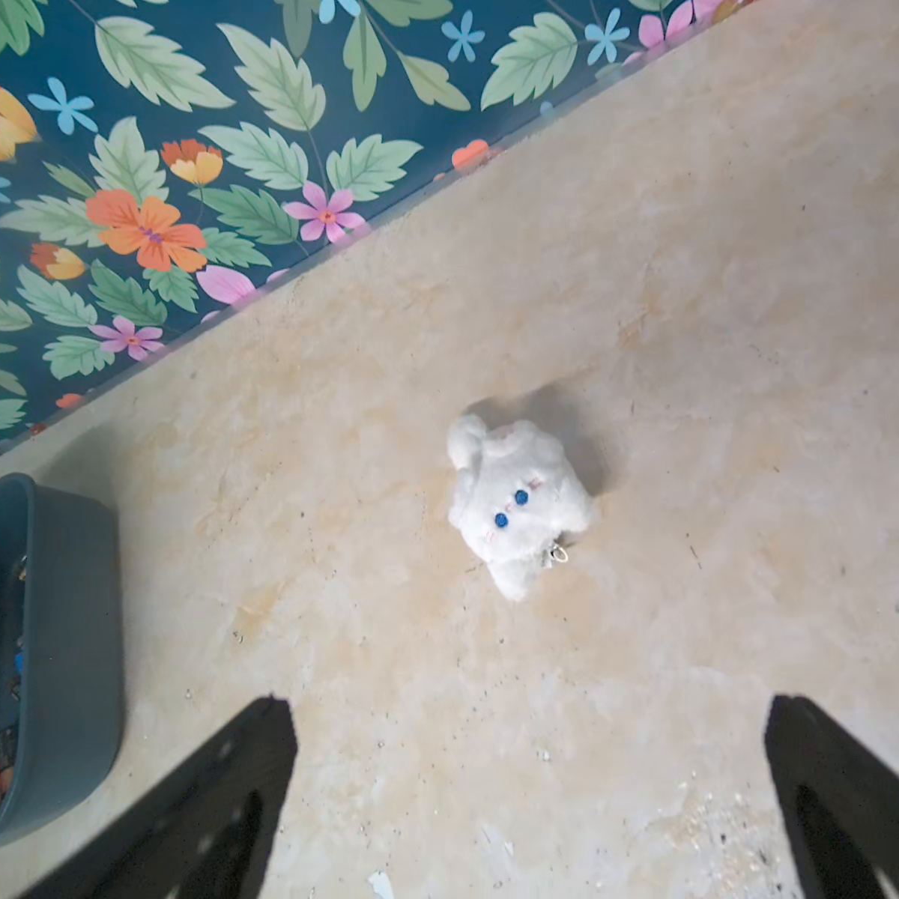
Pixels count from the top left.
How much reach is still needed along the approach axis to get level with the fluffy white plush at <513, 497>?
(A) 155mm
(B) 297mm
(A) 155mm
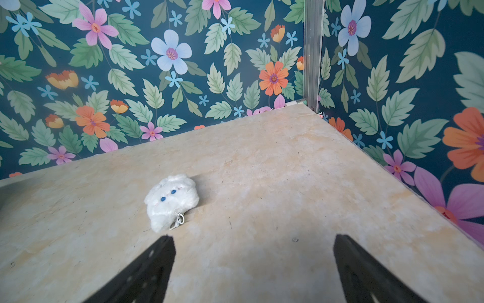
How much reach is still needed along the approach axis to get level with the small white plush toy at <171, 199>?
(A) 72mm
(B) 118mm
(B) 118mm
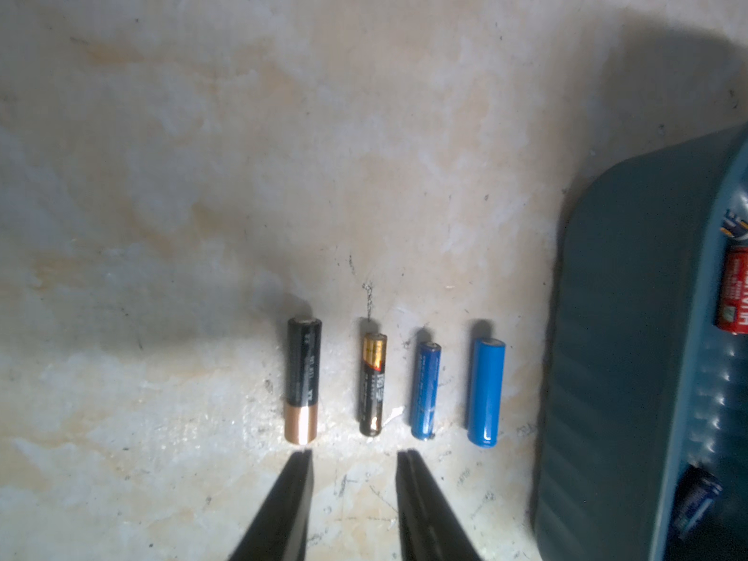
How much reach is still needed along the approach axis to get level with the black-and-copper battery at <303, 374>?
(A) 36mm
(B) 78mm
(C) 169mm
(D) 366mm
(A) 36mm
